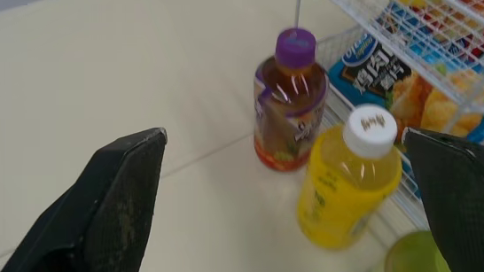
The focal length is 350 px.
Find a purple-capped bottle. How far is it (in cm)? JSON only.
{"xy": [291, 82], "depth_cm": 27.4}
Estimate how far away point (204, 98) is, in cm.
42.5
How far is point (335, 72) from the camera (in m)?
0.396
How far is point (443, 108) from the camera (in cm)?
30.1
